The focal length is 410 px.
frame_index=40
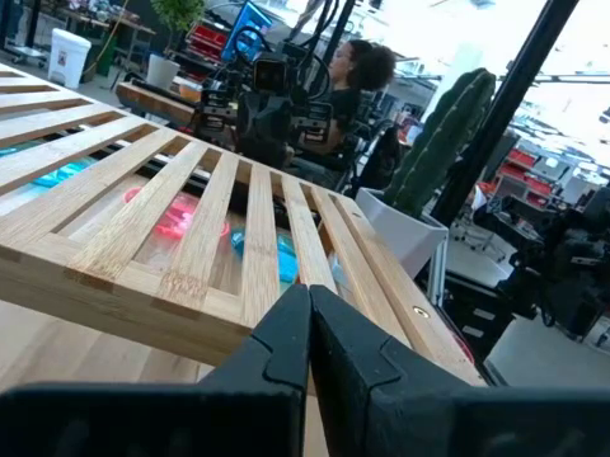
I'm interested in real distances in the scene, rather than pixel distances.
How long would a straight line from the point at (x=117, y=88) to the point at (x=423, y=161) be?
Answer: About 145.8 centimeters, straight-line.
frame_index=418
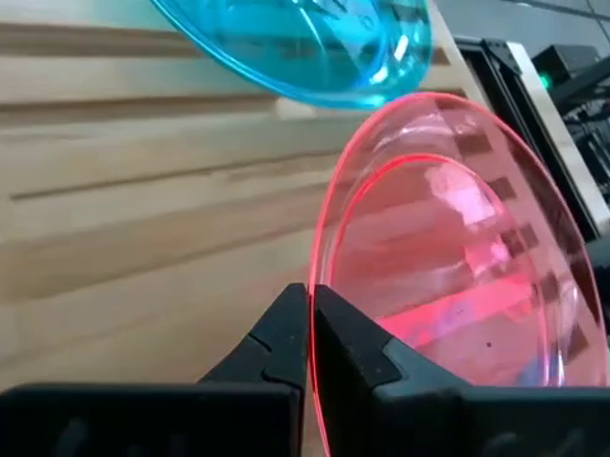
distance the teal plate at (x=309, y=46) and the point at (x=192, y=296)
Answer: It comes to 11.8 centimeters.
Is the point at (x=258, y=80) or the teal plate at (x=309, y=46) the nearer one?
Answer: The point at (x=258, y=80), by the look of it.
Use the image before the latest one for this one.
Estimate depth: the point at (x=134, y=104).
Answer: I'd estimate 165.1 centimeters.
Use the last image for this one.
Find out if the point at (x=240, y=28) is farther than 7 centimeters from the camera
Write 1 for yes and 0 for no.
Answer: 1
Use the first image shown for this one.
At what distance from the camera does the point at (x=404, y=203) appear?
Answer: About 64.4 centimeters from the camera.
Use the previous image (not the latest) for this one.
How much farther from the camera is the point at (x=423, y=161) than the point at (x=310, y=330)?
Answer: 53.3 centimeters more distance.
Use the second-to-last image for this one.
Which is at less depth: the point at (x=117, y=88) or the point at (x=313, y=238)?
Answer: The point at (x=313, y=238) is nearer the lens.
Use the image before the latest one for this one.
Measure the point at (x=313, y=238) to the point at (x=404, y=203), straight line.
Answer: Roughly 43.1 centimeters in a straight line.
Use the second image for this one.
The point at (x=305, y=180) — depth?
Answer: Its depth is about 15.6 centimeters.
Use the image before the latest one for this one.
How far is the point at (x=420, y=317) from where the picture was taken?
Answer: I'd say 20.5 centimeters.
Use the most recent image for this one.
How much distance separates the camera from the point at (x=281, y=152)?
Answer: Roughly 15.5 centimeters from the viewpoint.
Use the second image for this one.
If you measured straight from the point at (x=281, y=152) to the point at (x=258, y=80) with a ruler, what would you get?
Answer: That's roughly 2.7 centimeters.
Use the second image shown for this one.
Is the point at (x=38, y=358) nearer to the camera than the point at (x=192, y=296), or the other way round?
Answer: The point at (x=38, y=358) is closest.
